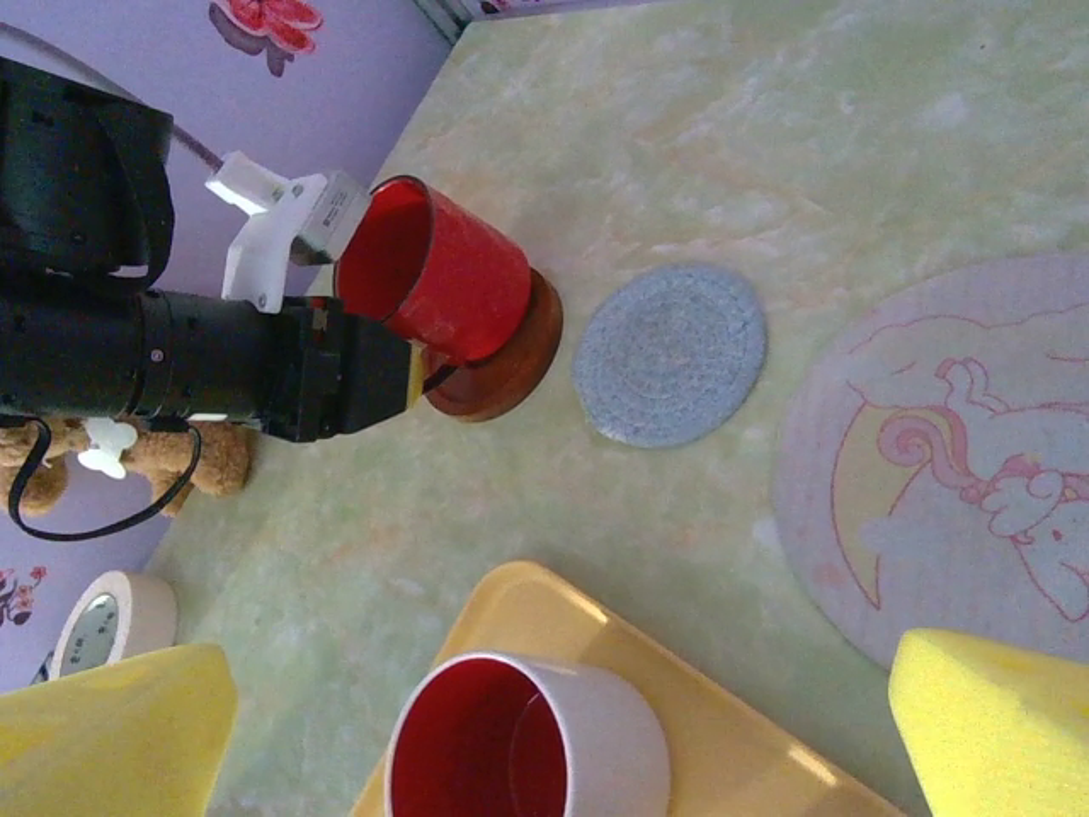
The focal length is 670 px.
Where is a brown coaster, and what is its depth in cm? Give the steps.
Location: (511, 356)
Endpoints: (458, 417), (559, 300)
Apparent size = √((559 - 458)² + (417 - 300)²) = 155 px
Actual size ≈ 9.5 cm
Distance = focal length · actual size / apparent size = 670 · 9.5 / 155 = 41.1 cm
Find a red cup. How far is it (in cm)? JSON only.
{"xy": [448, 281], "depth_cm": 34.8}
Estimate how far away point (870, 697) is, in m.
0.243
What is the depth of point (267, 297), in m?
0.302
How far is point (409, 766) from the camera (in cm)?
25.4
